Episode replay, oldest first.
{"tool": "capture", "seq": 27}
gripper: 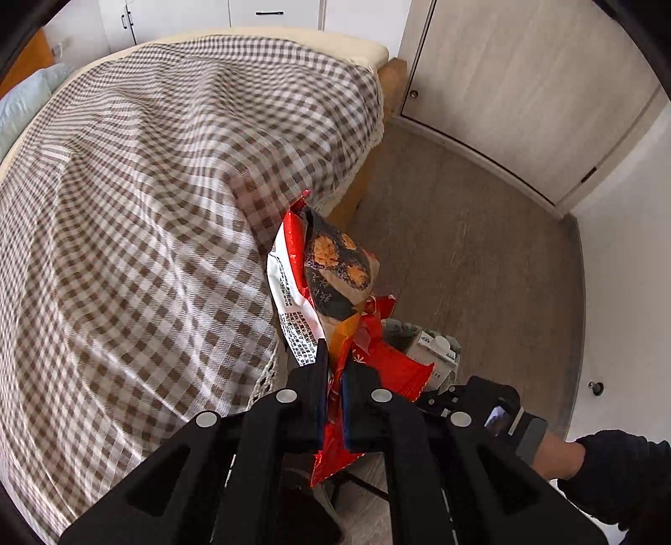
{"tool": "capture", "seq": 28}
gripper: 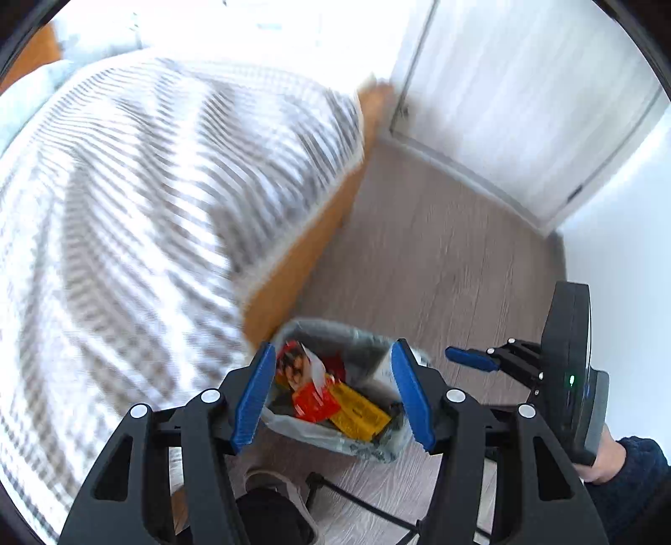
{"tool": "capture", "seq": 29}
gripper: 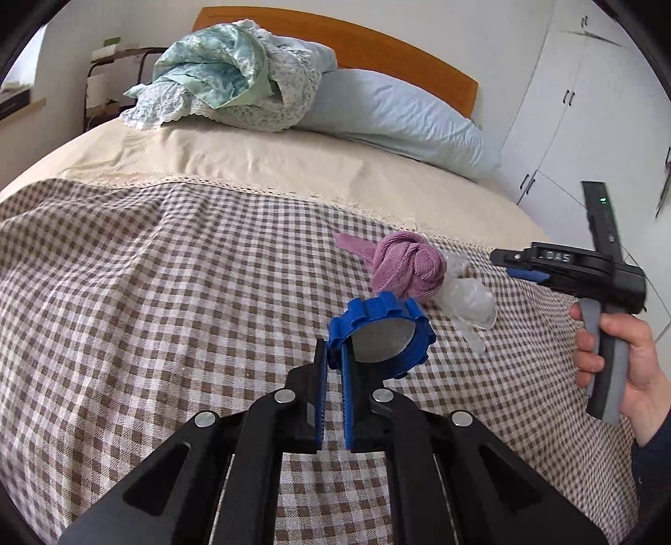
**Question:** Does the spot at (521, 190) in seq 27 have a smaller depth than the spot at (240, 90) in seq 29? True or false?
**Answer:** false

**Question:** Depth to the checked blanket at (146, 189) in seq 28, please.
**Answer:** 16.4 centimeters

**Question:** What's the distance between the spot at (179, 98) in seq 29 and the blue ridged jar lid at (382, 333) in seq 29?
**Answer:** 69.7 centimeters

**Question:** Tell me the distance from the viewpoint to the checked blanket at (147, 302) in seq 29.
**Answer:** 15.4 centimeters

